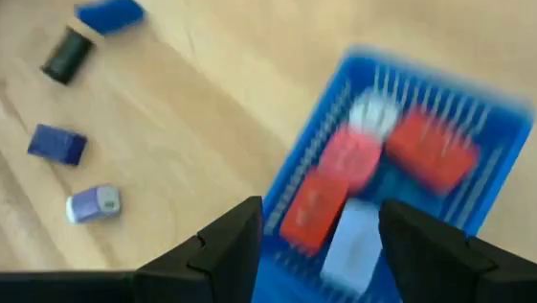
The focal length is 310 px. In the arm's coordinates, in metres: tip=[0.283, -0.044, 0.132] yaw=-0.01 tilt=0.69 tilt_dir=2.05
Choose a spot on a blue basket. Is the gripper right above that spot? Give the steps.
Blue basket: pixel (493, 115)
Where the gripper would land: (355, 215)
Gap right in the picture ≈ 0.078 m
Gap up in the picture ≈ 0.054 m
Picture right, in the arm's axes = (cos(yaw), sin(yaw)) = (cos(-0.01), sin(-0.01)) = (1.000, -0.010)
Picture up, in the arm's axes = (-sin(yaw), cos(yaw)) = (0.010, 1.000)
Move = gap right · picture right + gap up · picture up = 0.078 · (1.000, -0.010) + 0.054 · (0.010, 1.000) = (0.079, 0.053) m
Goal = tip + move = (0.283, -0.044) + (0.079, 0.053) = (0.362, 0.009) m
Length of the move = √(0.079² + 0.053²) = 0.095 m
Lined up (within 0.02 m)? 0.095 ≥ 0.02, so no
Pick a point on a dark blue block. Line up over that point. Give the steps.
Dark blue block: pixel (56, 144)
Where the gripper would land: (355, 215)
Gap right in the picture ≈ -0.319 m
Gap up in the picture ≈ 0.080 m
Picture right, in the arm's axes = (cos(yaw), sin(yaw)) = (cos(-0.01), sin(-0.01)) = (1.000, -0.010)
Picture up, in the arm's axes = (-sin(yaw), cos(yaw)) = (0.010, 1.000)
Move = gap right · picture right + gap up · picture up = -0.319 · (1.000, -0.010) + 0.080 · (0.010, 1.000) = (-0.318, 0.083) m
Goal = tip + move = (0.283, -0.044) + (-0.318, 0.083) = (-0.035, 0.039) m
Length of the move = √((-0.318)² + 0.083²) = 0.329 m
Lined up already (within 0.02 m)? 0.329 ≥ 0.02, so no
